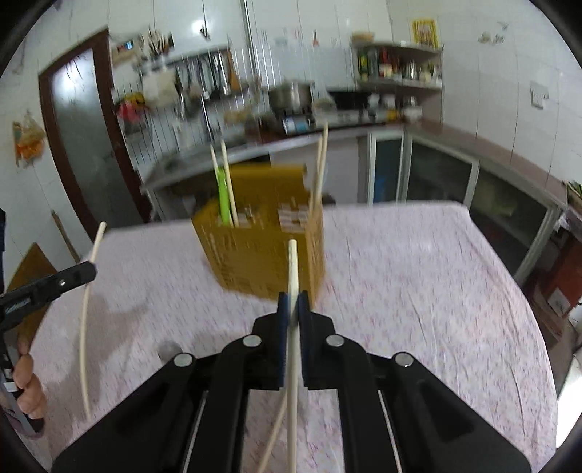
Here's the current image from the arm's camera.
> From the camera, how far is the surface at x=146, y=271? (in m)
0.39 m
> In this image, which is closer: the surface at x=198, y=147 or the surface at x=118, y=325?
the surface at x=118, y=325
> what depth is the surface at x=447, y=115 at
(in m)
1.26 m
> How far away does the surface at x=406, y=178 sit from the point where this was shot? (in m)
1.36 m
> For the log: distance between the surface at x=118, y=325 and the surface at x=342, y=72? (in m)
1.97 m
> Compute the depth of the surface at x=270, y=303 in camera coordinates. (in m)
0.31 m
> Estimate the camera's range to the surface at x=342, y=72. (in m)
1.39 m
